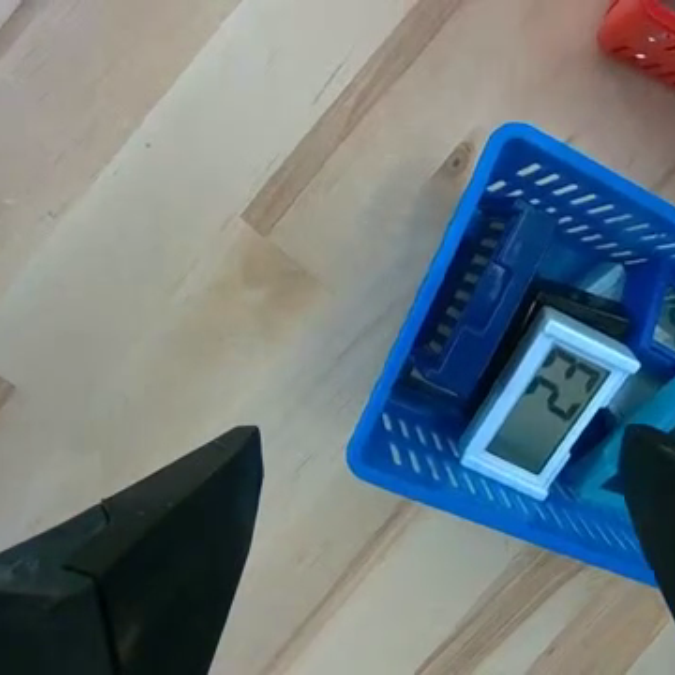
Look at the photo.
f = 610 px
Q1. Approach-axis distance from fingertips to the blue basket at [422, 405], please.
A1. approx. 11.3 cm

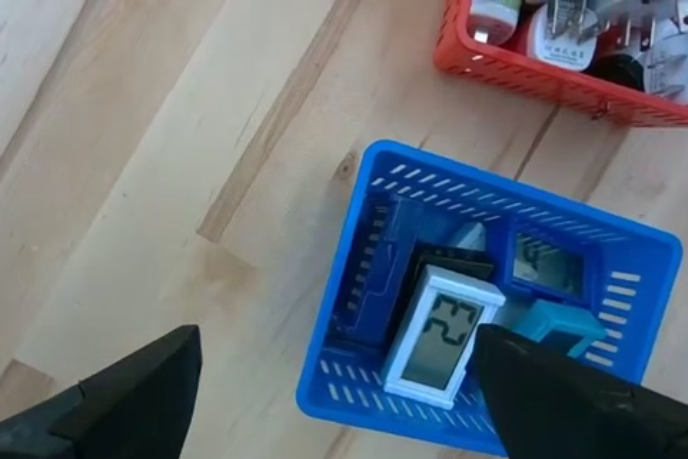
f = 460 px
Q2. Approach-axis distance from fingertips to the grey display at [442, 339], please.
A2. approx. 9.2 cm

